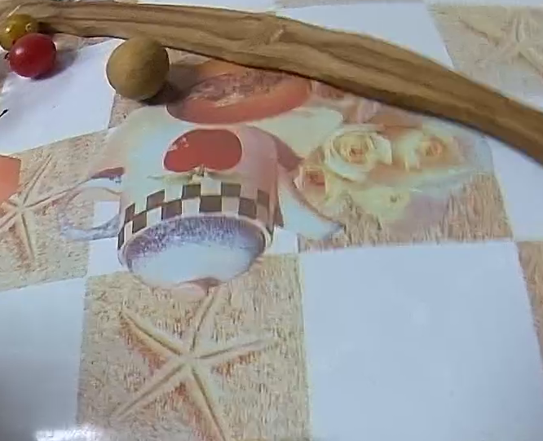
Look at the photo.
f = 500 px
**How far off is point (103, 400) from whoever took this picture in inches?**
Approximately 5.0 inches.

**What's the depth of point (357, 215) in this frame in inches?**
It's about 5.9 inches away.

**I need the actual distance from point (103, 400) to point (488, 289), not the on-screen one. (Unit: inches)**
It's about 4.5 inches.

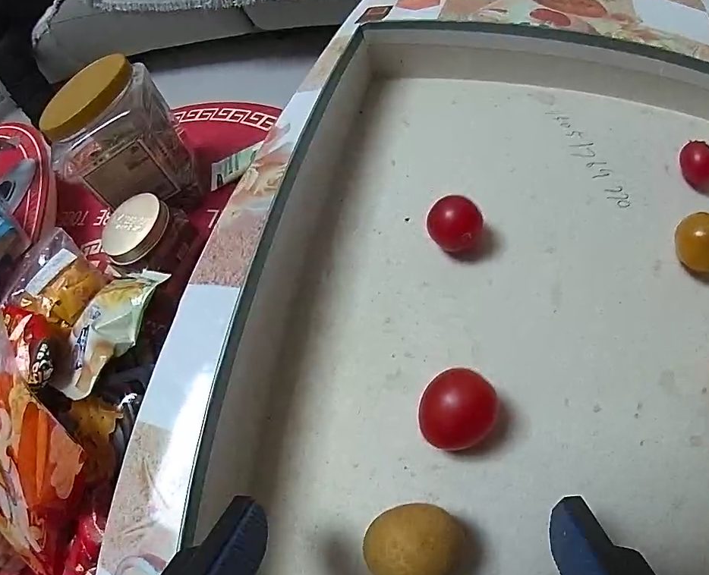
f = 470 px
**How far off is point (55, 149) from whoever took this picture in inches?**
Approximately 14.8 inches.

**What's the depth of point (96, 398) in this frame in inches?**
It's about 12.5 inches away.

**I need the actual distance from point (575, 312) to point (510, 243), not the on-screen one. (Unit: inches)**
It's about 1.4 inches.

